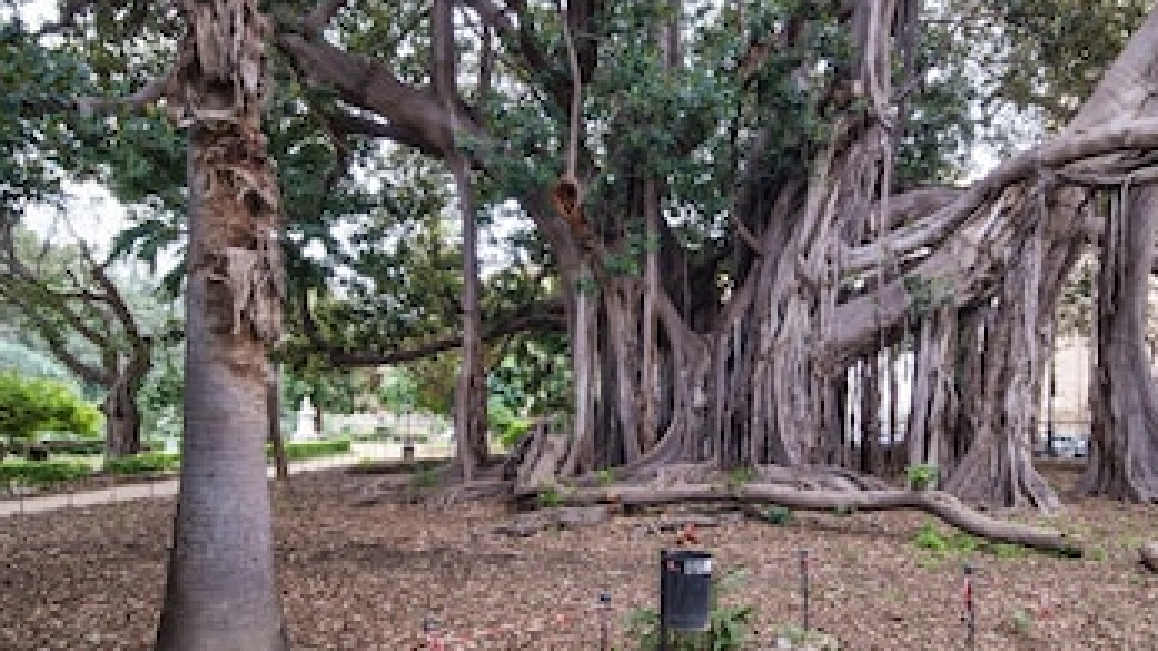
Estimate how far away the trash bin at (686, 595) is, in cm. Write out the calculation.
Edge pixels: (687, 548), (685, 633)
Real size ~ 41.2 cm
Size in pixels = sqrt((687 - 685)**2 + (633 - 548)**2) = 85 px
Focal length ~ 830 px
Distance = focal length * real size / size in pixels = 830 * 41.2 / 85 = 402.3 cm
